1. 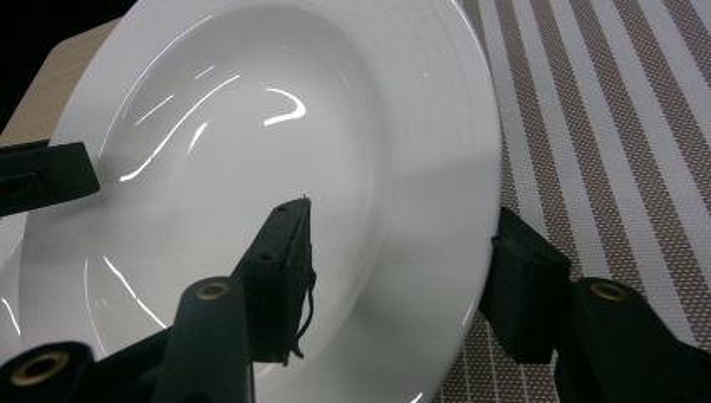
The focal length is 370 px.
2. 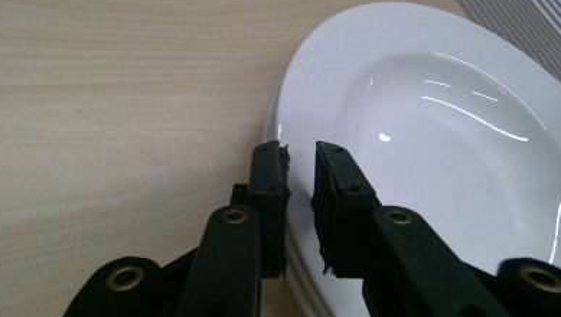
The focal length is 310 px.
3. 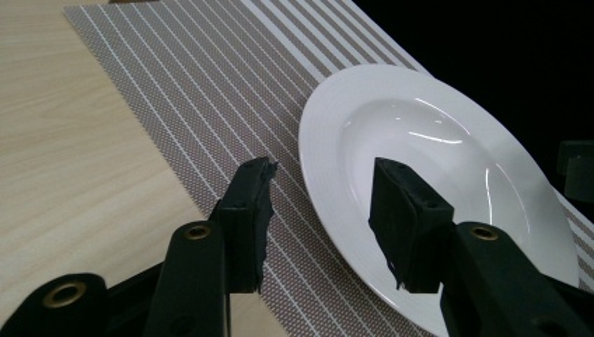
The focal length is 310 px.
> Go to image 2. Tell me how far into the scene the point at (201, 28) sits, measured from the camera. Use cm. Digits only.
19.3
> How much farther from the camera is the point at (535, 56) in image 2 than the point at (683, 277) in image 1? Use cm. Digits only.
17.0
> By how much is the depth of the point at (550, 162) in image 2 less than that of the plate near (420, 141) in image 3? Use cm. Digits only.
7.4
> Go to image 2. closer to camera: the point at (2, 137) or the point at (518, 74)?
point at (2, 137)
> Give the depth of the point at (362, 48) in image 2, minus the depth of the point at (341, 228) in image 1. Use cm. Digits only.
6.4
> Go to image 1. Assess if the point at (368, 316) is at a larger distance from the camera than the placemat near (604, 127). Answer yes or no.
No
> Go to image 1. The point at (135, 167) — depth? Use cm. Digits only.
17.5
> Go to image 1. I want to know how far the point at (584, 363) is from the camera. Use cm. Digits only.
6.3
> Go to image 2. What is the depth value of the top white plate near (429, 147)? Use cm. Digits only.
19.2
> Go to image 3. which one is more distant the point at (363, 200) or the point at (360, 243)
point at (363, 200)
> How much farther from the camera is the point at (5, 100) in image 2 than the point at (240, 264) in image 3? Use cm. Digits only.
6.0
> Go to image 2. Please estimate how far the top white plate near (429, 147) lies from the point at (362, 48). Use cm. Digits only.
7.3
